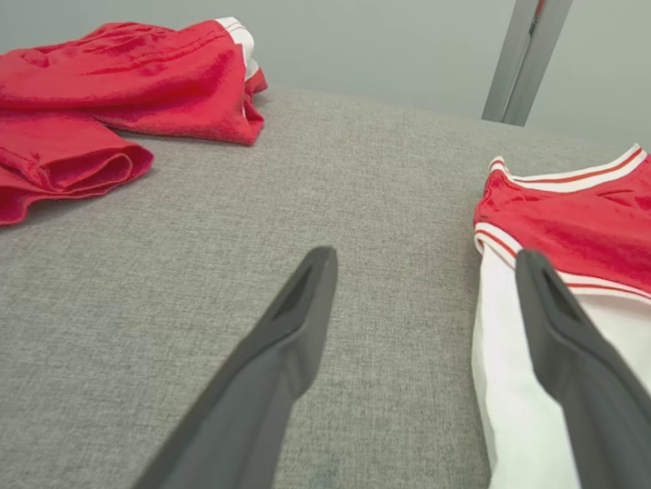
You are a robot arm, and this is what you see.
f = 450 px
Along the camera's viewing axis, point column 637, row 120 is 632 millimetres out.
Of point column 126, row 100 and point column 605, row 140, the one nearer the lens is point column 126, row 100.
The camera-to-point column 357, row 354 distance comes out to 184 millimetres.
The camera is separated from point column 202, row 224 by 239 millimetres.
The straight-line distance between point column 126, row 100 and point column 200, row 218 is 102 millimetres.
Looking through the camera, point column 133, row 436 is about 162 millimetres away.
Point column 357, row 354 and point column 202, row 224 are 108 millimetres apart.
